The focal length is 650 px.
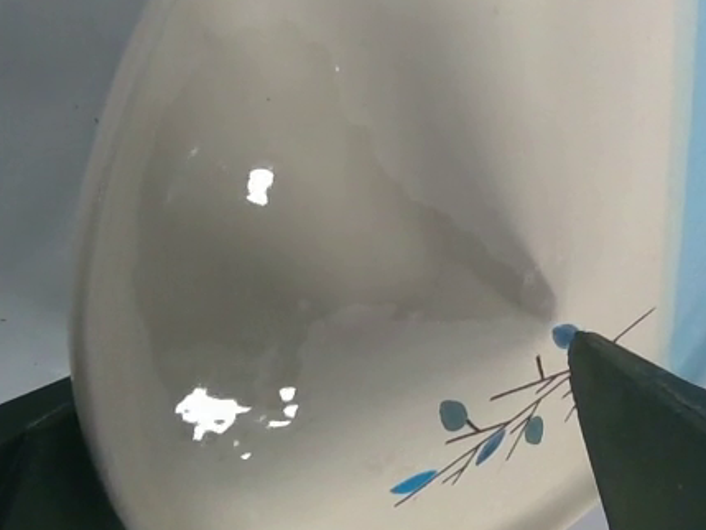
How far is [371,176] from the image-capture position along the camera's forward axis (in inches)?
4.80

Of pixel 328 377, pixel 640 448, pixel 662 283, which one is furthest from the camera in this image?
pixel 662 283

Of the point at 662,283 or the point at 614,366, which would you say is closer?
the point at 614,366

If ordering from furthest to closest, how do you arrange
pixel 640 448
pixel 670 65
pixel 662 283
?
pixel 662 283 → pixel 670 65 → pixel 640 448

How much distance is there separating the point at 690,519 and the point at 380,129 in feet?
0.267

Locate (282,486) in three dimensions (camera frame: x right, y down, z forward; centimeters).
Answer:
(-1.4, 4.5, 13.2)

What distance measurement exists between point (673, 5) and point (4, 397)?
20.5 cm

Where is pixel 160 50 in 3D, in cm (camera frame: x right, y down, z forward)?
(-2.8, -3.2, 9.6)

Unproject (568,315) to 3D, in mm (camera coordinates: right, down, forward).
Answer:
(55, 13, 161)

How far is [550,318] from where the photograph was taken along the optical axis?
6.19 inches

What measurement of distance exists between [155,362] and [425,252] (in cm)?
5.7

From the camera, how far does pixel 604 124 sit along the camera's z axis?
148mm

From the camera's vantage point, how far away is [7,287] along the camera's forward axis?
17.1 cm

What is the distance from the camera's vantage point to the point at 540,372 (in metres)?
0.162

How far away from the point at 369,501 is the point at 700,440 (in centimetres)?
8.0

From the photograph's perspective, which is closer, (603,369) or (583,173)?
(603,369)

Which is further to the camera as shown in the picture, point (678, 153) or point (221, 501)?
point (678, 153)

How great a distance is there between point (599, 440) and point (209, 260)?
3.34 inches

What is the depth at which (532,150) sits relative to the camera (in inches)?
5.43

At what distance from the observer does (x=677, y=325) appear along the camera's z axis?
19.3 centimetres

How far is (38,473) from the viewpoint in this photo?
88mm

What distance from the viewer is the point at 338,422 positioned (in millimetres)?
136

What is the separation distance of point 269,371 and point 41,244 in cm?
8.2
